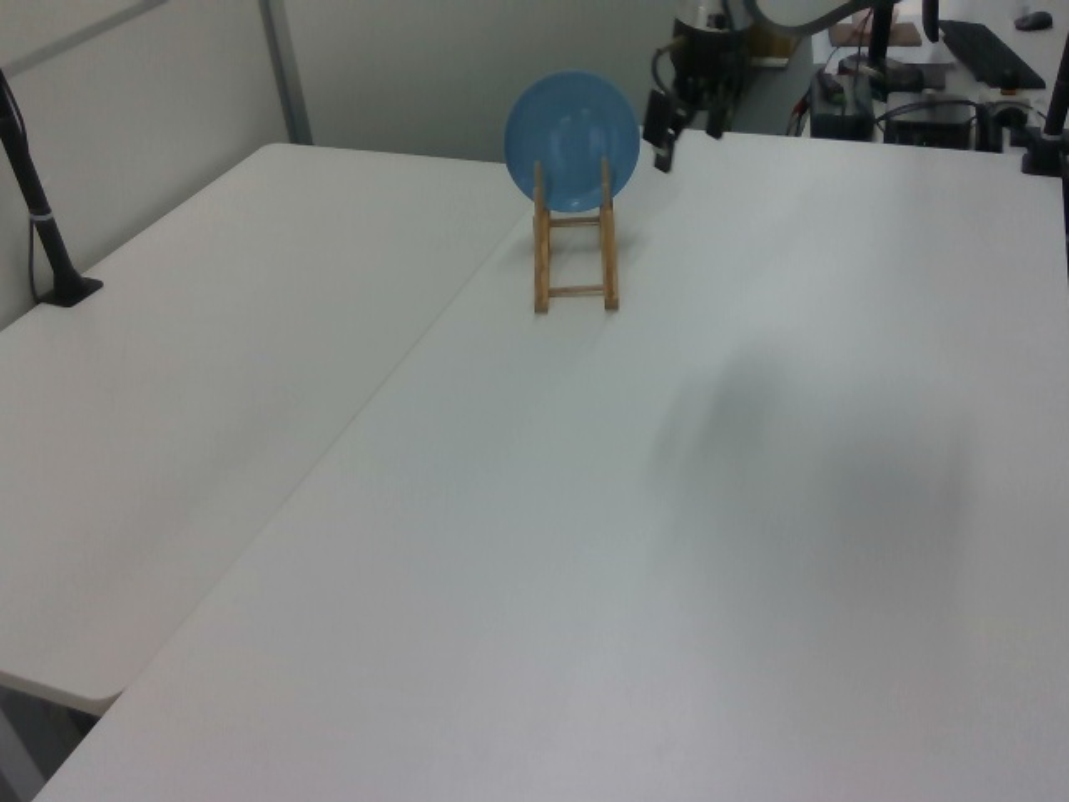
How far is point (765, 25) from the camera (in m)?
0.911
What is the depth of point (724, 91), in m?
1.112
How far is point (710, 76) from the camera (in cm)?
105.5
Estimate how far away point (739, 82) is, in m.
1.141
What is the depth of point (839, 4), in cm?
86.6
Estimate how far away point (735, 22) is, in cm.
100.6
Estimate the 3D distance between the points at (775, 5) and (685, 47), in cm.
17.7
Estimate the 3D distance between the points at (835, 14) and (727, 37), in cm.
17.5
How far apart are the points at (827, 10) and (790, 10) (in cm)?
3.1
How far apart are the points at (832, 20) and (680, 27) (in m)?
0.202
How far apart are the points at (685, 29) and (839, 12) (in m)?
0.204
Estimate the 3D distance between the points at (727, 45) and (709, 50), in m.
0.019
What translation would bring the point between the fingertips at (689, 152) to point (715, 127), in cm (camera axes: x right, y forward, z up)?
3.2, 0.9, 3.1
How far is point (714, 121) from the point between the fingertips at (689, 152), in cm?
4.9
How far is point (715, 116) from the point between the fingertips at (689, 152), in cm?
5.2
